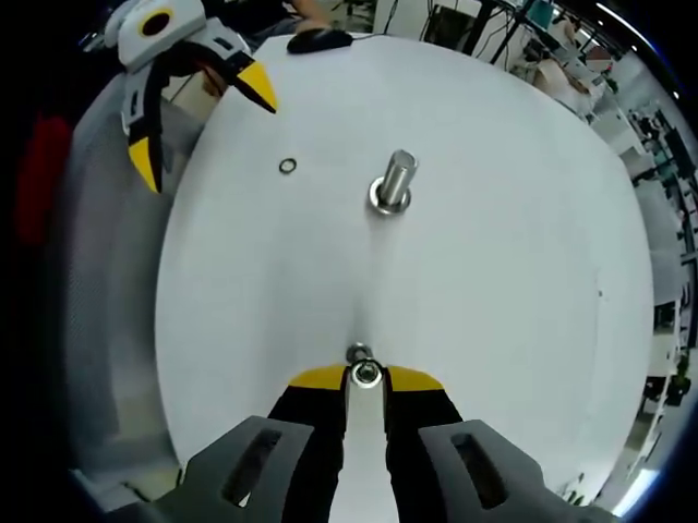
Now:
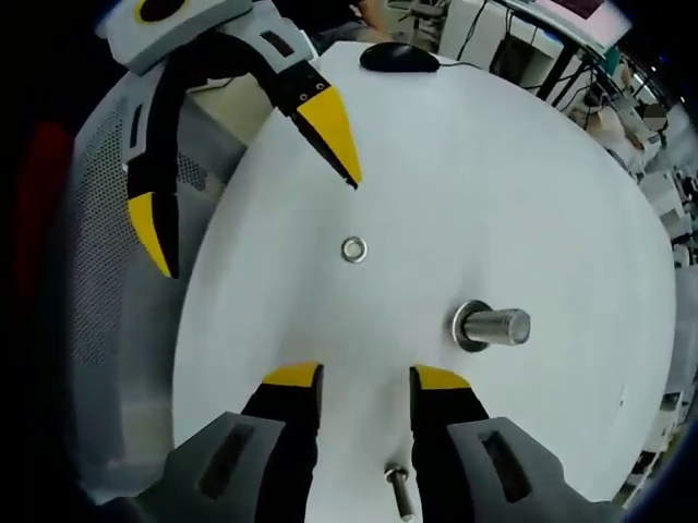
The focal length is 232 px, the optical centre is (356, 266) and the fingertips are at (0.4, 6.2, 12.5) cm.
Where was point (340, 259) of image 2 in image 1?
[279, 173]
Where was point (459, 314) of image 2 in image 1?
[374, 184]
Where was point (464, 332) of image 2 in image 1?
[381, 200]
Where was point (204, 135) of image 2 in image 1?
[172, 121]
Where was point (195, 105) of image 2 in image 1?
[165, 99]
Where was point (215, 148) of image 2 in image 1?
[180, 130]
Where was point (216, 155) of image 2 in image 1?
[181, 134]
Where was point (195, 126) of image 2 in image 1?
[166, 114]
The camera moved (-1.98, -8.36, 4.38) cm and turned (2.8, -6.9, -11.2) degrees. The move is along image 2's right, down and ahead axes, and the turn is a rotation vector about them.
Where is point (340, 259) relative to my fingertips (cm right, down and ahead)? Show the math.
Same point in image 1: (279, 173)
Lens distortion: too large to triangulate
Estimated depth: about 17.0 cm
Right of the camera = (x - centre x) * depth / focal length = (340 - 356) * 17.0 / 232 = -1.2 cm
Down from the camera = (y - centre y) * depth / focal length = (259 - 266) * 17.0 / 232 = -0.5 cm
From the fingertips = (right, down, depth) - fingertips = (-1.2, -0.5, 17.0) - (0.4, 6.2, 12.5) = (-1.6, -6.7, 4.5) cm
If I closed now, would that point be between the fingertips? no
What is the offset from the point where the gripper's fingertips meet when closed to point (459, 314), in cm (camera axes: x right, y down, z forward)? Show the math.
Same point in image 1: (374, 184)
Lens distortion: too large to triangulate
Estimated depth: about 14.4 cm
Right of the camera: about 7.0 cm
Down from the camera: about 3.2 cm
From the fingertips = (right, down, depth) - fingertips = (7.0, 3.2, 14.4) - (0.4, 6.2, 12.5) = (6.6, -3.0, 1.9) cm
If I closed now, would that point be between the fingertips? no
